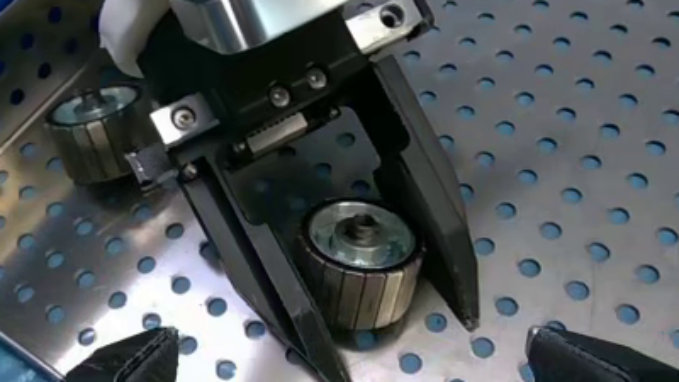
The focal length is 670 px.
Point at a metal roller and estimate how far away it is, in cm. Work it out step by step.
Position in the image: (360, 252)
Edge pixels: (360, 201), (360, 330)
Size in pixels = 330 - 201 = 129 px
Physical size ≈ 3.8 cm
Distance from the camera = focal length × physical size / size in pixels = 670 × 3.8 / 129 = 19.7 cm
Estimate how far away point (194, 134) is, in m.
0.160
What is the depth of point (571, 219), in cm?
20.0
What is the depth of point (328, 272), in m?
0.180
